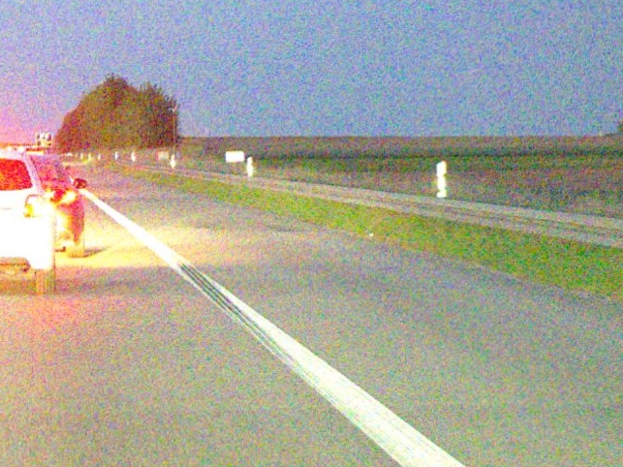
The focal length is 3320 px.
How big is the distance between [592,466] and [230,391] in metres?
4.79

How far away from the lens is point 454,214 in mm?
53671

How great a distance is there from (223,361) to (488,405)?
167 inches

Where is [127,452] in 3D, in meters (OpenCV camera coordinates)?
(-0.92, 1.09, 16.56)

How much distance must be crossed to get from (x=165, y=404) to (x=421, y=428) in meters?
2.11

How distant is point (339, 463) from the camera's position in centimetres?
1598

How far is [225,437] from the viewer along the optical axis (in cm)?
1739

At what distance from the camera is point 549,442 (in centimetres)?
1730

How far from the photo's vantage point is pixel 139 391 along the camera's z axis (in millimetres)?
20385

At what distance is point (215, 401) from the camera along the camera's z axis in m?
19.9

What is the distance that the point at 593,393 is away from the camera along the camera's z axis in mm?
20552

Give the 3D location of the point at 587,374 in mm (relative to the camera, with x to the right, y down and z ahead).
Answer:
(1849, 939, 22552)

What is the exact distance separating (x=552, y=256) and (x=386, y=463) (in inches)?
933

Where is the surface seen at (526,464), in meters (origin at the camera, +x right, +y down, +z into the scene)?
(1.02, 1.10, 16.00)

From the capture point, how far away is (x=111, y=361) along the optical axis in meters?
23.5

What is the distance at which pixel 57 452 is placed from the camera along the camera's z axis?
54.1 feet

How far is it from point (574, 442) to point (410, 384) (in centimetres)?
415

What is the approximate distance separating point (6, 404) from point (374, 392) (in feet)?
8.32
